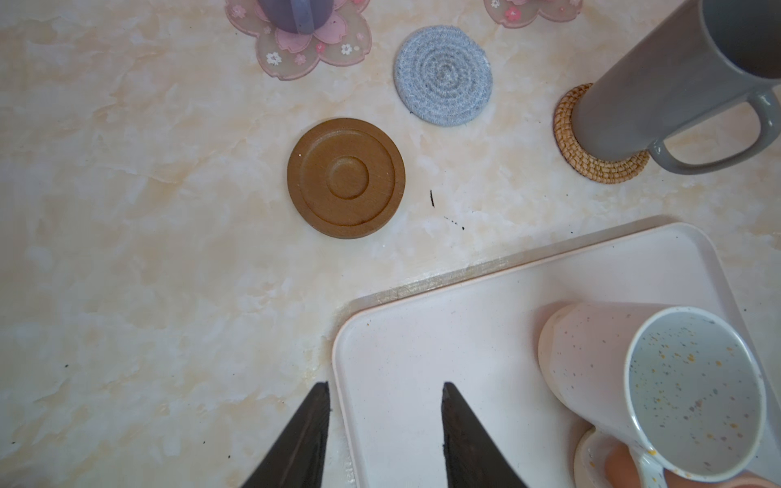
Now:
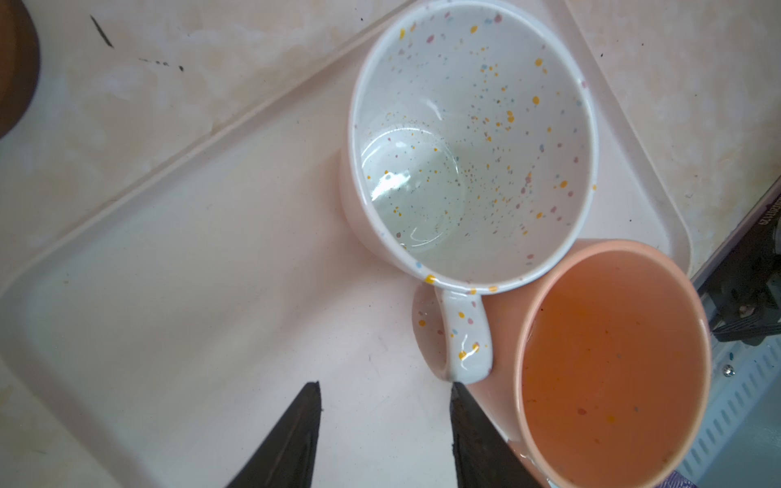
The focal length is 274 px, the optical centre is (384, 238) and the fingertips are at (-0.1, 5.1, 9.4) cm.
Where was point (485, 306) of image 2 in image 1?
[661, 479]
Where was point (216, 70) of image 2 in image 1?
[480, 235]
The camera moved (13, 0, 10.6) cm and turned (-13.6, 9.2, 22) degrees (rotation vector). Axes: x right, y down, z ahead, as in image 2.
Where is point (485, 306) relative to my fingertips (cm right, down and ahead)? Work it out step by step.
Same point in image 1: (661, 479)
Lens distortion: small
Corrected for the turn = (661, 479) rotated by (13.6, -9.2, -22) degrees = (602, 280)
Disparity in x = 602 - 485 = 117 px
Pixels from centre = 602 - 384 = 218 px
Depth = (focal length * move right - pixels from centre * move ahead) / disparity = (274 * 13 - 218 * 10.6) / 117 = (3562 - 2310.8) / 117 = 1251.2 / 117 = 10.7 cm
Right of the camera ~ 4.0 cm
Down from the camera ~ 2.5 cm
From the fingertips = (right, down, depth) - fingertips = (4.0, 2.5, 10.7) - (-0.1, 5.1, 9.4) = (4.1, -2.6, 1.3) cm
Between the fingers? no
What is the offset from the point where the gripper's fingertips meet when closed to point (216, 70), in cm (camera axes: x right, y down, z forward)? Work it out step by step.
Same point in image 1: (480, 235)
Lens distortion: small
Corrected for the turn = (480, 235) rotated by (13.6, -9.2, -22) degrees = (416, 143)
Disparity in x = 416 - 216 = 200 px
Pixels from centre = 416 - 384 = 32 px
Depth = (focal length * move right - pixels from centre * move ahead) / disparity = (274 * 13 - 32 * 10.6) / 200 = (3562 - 339.2) / 200 = 3222.8 / 200 = 16.1 cm
Right of the camera ~ -9.9 cm
Down from the camera ~ -9.3 cm
From the fingertips = (right, down, depth) - fingertips = (-9.9, -9.3, 16.1) - (-0.1, 5.1, 9.4) = (-9.8, -14.4, 6.7) cm
Between the fingers? no
